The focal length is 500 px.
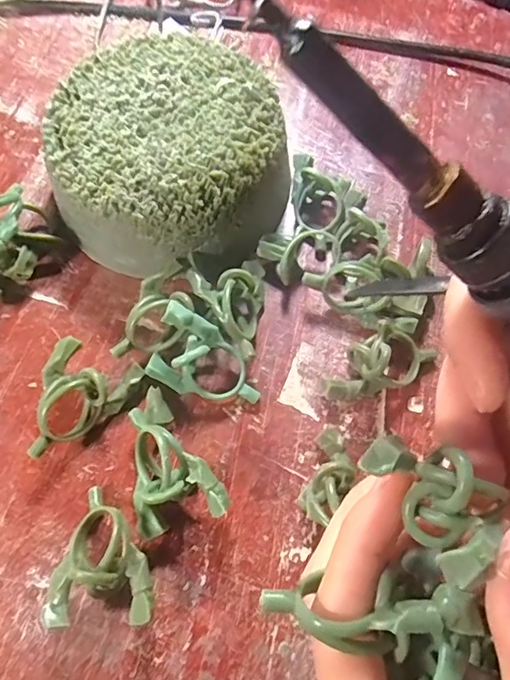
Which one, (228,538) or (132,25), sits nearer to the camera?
(228,538)

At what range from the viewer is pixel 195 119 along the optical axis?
0.674ft

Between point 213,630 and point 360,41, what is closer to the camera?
point 213,630

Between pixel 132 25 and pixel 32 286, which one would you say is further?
pixel 132 25

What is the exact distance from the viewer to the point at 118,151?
0.656 ft

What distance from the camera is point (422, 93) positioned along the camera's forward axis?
0.275 meters

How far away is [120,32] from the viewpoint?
0.288m

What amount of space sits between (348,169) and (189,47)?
0.312 feet

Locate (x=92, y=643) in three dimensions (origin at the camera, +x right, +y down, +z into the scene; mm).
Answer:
(-57, 106, 173)

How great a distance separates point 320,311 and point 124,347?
3.41 inches

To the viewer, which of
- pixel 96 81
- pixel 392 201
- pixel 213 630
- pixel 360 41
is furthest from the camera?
pixel 360 41

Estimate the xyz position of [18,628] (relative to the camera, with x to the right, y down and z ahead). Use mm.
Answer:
(-84, 102, 175)

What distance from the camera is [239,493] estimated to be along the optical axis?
0.636 ft

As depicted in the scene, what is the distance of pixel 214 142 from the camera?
0.200m

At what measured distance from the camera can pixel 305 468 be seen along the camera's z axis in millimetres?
198

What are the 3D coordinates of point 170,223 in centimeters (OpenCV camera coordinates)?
(-3.4, -4.7, 19.9)

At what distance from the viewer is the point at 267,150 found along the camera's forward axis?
204 mm

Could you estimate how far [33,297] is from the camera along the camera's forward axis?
22.4cm

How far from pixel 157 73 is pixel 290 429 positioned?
161 mm

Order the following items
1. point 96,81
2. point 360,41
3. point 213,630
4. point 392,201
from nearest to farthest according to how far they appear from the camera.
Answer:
1. point 213,630
2. point 96,81
3. point 392,201
4. point 360,41

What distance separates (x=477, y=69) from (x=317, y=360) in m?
0.201

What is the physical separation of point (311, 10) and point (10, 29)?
176 millimetres

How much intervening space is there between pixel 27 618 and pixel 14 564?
1.9 cm
